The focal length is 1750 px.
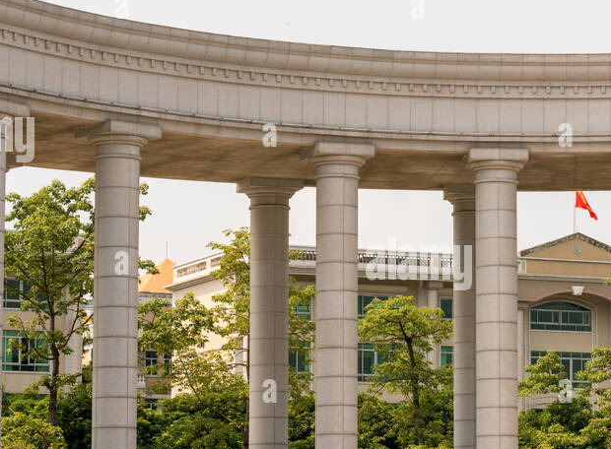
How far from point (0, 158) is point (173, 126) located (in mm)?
5661

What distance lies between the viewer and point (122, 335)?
4899 cm

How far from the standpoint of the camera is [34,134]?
51.2m

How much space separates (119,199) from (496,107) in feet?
38.9

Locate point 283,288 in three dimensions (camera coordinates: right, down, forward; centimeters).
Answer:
(-71, 202, 5597)

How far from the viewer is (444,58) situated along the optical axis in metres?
52.7

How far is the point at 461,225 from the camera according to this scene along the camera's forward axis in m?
57.3

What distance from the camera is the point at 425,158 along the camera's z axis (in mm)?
53789

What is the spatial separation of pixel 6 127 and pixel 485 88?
1455 cm

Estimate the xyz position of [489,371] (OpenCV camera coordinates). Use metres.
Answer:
(5.43, 4.35, 51.54)

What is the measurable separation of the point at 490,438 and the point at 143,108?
45.7 ft

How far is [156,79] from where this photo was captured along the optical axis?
166ft

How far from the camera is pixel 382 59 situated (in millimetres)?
52387

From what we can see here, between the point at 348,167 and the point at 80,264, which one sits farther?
the point at 80,264

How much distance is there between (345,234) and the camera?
51672mm

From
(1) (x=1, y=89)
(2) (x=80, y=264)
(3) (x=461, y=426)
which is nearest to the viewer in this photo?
(1) (x=1, y=89)

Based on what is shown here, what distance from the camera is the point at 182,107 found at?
50836mm

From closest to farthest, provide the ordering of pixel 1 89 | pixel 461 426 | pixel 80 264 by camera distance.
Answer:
pixel 1 89, pixel 461 426, pixel 80 264

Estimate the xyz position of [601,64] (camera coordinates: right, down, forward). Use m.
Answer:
(8.91, -4.83, 52.68)

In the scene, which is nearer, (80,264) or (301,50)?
(301,50)

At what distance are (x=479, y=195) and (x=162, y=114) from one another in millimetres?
9831

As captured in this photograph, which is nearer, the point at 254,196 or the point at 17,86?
the point at 17,86

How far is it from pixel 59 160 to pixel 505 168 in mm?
13566
